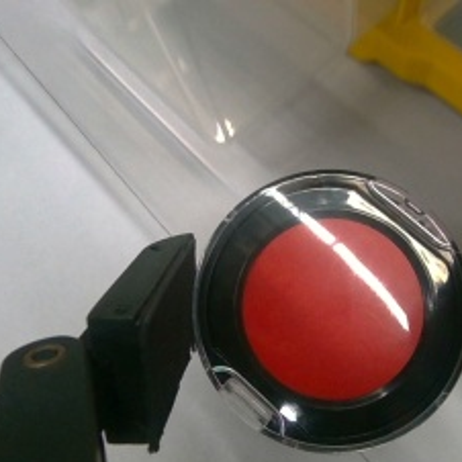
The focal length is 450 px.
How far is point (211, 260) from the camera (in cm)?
8.4
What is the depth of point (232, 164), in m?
0.19
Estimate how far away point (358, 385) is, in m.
0.08
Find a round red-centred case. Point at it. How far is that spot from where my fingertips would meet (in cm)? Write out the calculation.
Where the fingertips would meet: at (324, 270), depth ≈ 11.2 cm
Round red-centred case: at (334, 293), depth ≈ 8.3 cm
Forward = object depth − fingertip depth = 8.3 − 11.2 = -2.9 cm
Right of the fingertips ≈ -0.1 cm
Down from the fingertips ≈ 0.2 cm
Distance = √(forward² + right² + down²) = √((-2.9)² + (-0.1)² + 0.2²) = 2.9 cm
